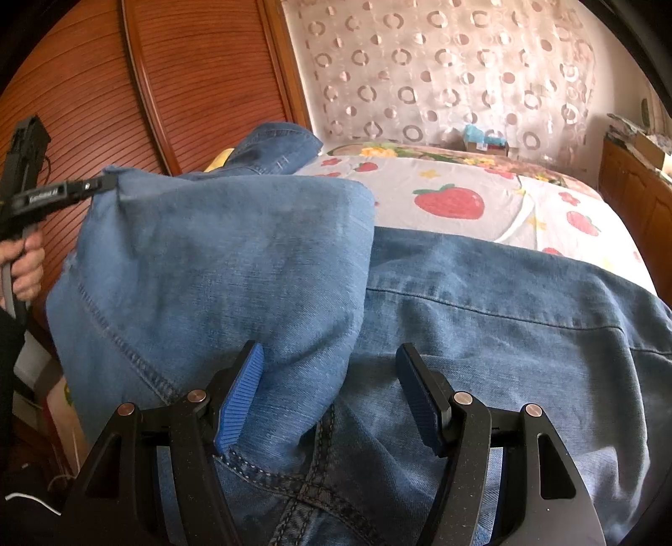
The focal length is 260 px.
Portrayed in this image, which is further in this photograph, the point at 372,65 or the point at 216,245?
the point at 372,65

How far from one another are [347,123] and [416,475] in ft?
7.490

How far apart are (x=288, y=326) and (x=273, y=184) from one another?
100 mm

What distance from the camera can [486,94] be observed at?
1.188 metres

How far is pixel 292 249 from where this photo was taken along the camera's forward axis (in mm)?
138

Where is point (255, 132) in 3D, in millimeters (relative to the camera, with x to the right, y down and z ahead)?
(-142, -288, 440)

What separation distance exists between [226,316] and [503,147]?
189.8 cm

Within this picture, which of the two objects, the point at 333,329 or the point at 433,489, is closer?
the point at 433,489

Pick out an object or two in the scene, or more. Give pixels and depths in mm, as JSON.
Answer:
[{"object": "jeans", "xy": [235, 261], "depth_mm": 139}, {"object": "strawberry-print sheet", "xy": [449, 202], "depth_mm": 240}]

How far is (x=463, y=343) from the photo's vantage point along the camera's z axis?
12.1 cm

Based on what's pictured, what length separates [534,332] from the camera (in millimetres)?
115

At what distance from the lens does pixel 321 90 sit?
5.756 ft

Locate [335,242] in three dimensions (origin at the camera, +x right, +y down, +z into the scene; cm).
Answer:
(0.4, -1.9, 13.9)

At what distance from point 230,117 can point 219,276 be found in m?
1.024

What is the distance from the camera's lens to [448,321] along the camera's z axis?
13.3 centimetres

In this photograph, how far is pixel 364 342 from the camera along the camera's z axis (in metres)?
0.136

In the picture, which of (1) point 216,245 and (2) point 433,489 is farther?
(1) point 216,245

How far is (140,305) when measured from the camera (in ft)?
0.468
